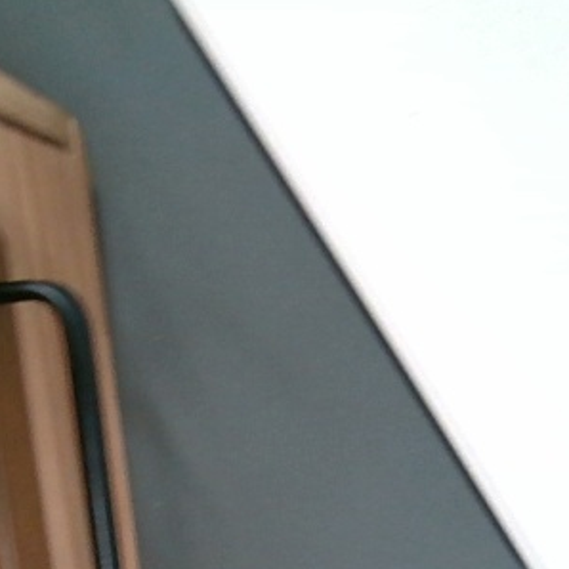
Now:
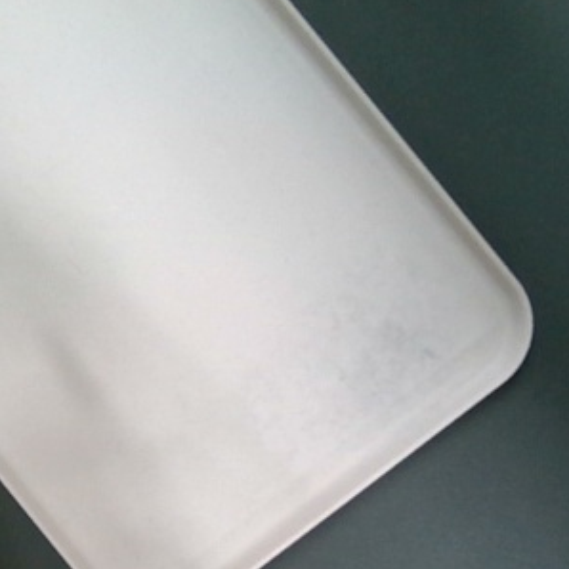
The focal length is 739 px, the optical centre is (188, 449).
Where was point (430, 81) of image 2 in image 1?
out of view
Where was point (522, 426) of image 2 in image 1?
out of view
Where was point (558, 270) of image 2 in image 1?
out of view
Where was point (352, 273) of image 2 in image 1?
out of view
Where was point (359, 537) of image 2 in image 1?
out of view
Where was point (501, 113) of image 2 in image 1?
out of view
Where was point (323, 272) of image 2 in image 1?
out of view
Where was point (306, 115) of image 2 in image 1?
out of view
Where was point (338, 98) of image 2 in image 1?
out of view
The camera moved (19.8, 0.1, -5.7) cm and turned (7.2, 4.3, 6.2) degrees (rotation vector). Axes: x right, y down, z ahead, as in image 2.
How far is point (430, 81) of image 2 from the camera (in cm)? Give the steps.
Match in image 1: out of view, so can't triangulate
Depth by eye ≈ 36.7 cm
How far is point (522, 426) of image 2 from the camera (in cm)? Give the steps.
Match in image 1: out of view, so can't triangulate
Depth by eye ≈ 38.0 cm
